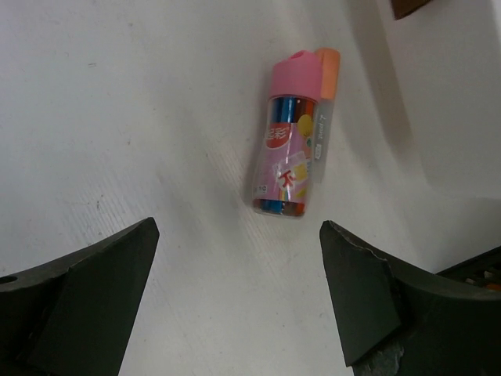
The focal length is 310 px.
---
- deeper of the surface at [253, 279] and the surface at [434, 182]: The surface at [253, 279]
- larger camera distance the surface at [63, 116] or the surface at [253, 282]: The surface at [253, 282]
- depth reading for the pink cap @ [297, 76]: 9.0 inches
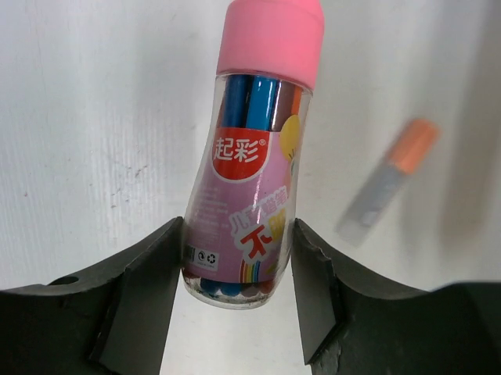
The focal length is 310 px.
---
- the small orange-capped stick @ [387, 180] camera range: 10.7 inches
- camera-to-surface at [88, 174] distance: 9.5 inches
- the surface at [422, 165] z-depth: 10.7 inches
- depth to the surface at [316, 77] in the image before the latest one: 9.2 inches
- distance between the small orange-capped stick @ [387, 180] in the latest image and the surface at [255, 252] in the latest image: 7.6 inches
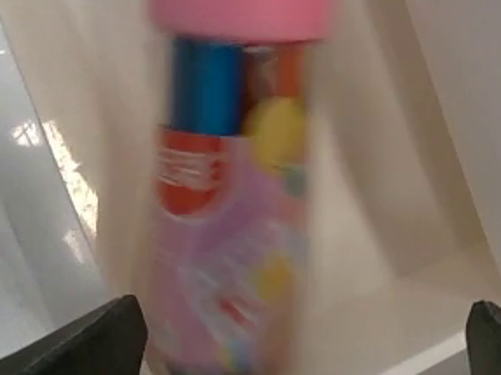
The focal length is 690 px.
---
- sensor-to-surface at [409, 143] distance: 9.9 inches
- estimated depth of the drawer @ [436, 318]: 7.9 inches
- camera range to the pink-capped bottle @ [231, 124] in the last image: 6.4 inches
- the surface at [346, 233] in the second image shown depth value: 10.8 inches
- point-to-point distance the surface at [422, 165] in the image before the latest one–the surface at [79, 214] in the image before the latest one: 11.6 inches
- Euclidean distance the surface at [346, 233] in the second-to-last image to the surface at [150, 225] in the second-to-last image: 6.7 inches
